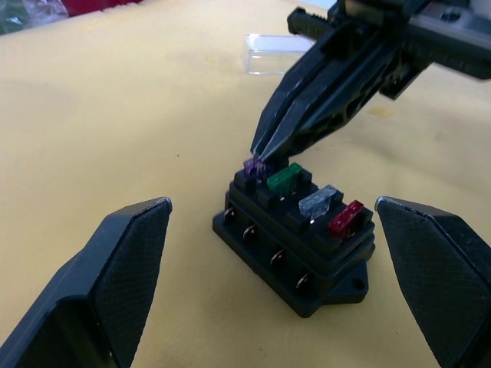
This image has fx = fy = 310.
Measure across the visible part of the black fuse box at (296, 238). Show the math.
True size ≈ 7.3 cm
Endpoints: (226, 195), (367, 283)
Size in pixels = √((367 - 226)² + (283 - 195)²) = 166 px
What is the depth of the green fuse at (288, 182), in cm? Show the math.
True size ≈ 1.0 cm
Endpoints: (281, 170), (292, 190)
Size in pixels = √((292 - 281)² + (190 - 170)²) = 23 px
Distance from the camera = focal length · true size / size in pixels = 310 · 1.0 / 23 = 13.5 cm
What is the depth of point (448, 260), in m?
0.068
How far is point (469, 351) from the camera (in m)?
0.061
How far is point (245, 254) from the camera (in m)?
0.139
